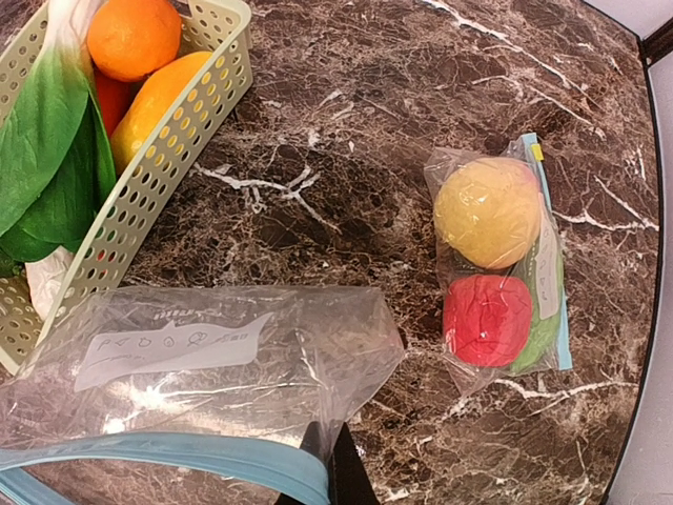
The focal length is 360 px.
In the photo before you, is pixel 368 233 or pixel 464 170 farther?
pixel 368 233

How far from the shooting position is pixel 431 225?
27.2 cm

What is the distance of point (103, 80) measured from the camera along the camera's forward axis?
0.727 feet

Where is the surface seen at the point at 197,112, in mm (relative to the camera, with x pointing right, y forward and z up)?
(-87, 220, 95)

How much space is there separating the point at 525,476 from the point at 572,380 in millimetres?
99

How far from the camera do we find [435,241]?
0.270 metres

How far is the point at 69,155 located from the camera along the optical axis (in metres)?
0.171

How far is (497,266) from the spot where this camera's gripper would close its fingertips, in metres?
0.168

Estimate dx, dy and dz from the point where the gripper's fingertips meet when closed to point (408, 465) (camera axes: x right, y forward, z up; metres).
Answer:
(0.066, 0.158, -0.119)

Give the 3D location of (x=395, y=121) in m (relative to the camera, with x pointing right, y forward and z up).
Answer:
(0.057, 0.280, 0.108)

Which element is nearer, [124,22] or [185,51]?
[124,22]

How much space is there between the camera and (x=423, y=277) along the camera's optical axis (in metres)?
0.268

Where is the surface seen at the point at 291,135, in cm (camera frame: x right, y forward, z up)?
(-2.8, 27.5, 9.4)

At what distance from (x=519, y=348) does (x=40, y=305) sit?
13.46 inches

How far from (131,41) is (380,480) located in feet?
1.239

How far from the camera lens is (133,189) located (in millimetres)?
195

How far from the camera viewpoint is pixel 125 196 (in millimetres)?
191

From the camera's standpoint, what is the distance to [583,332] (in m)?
0.269

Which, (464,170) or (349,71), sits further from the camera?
(349,71)

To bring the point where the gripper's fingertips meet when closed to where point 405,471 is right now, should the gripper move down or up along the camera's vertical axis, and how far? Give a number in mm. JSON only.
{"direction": "down", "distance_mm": 125}

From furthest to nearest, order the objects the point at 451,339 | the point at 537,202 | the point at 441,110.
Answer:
the point at 441,110
the point at 451,339
the point at 537,202

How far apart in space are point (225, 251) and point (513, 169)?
21.2 cm

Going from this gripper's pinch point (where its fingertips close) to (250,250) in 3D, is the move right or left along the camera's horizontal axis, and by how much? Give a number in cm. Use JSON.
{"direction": "left", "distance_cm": 5.7}

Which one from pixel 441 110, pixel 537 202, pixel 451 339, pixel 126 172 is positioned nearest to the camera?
pixel 126 172

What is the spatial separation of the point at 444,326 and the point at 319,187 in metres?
0.138

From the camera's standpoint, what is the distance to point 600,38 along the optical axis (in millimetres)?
310

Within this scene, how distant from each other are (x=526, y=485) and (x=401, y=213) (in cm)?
27.9
